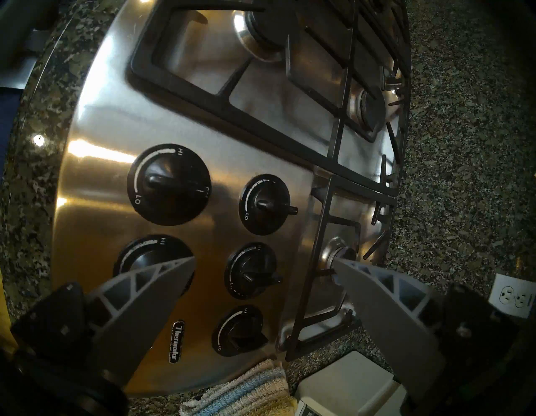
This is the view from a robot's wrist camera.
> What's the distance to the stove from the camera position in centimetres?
13.6cm
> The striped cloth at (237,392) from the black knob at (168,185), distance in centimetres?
25.3cm
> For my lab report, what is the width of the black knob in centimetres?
6.7cm
